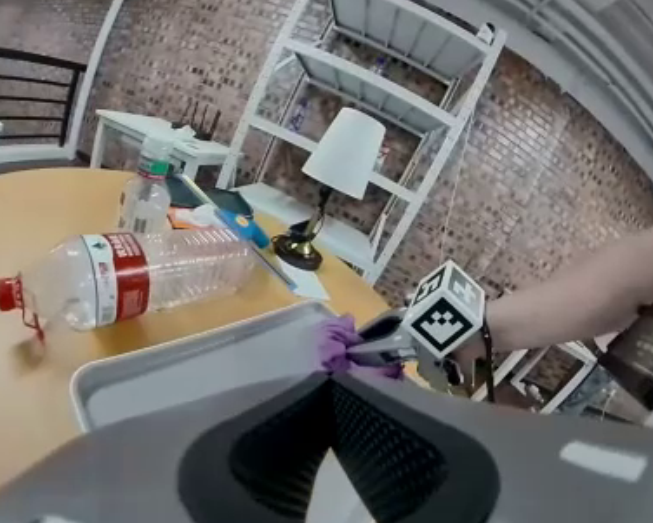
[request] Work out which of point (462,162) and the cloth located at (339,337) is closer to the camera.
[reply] Closer: the cloth located at (339,337)
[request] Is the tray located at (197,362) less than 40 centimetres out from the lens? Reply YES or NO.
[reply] YES
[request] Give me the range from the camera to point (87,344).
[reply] 22.2 centimetres or so.
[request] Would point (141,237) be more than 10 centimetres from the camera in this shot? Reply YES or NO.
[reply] YES
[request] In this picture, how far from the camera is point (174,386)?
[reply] Somewhere near 23.4 centimetres.
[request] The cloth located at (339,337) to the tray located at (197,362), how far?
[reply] I'd say 19.7 centimetres.
